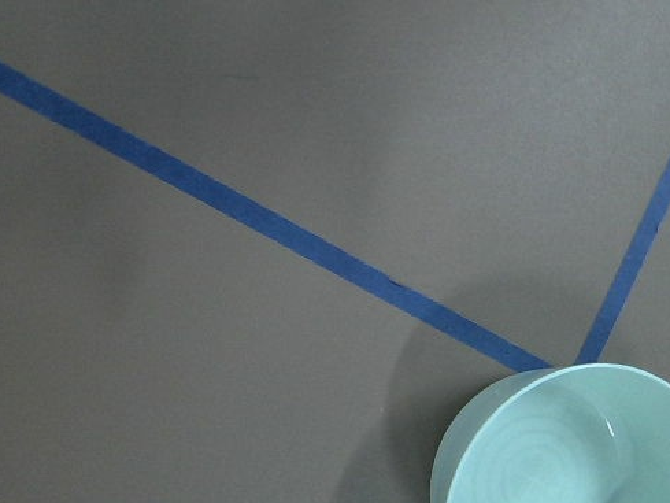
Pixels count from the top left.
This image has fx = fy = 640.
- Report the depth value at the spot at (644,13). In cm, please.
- 28.1 cm
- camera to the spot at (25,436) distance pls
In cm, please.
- 23.6 cm
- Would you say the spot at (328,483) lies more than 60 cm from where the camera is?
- No
